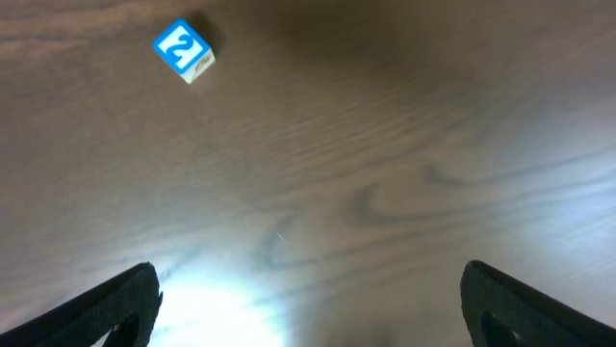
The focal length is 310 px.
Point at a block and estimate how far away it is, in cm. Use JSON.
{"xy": [185, 51], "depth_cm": 22.0}
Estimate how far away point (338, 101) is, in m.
0.272
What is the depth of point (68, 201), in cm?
24.3
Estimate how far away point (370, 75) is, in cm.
27.5
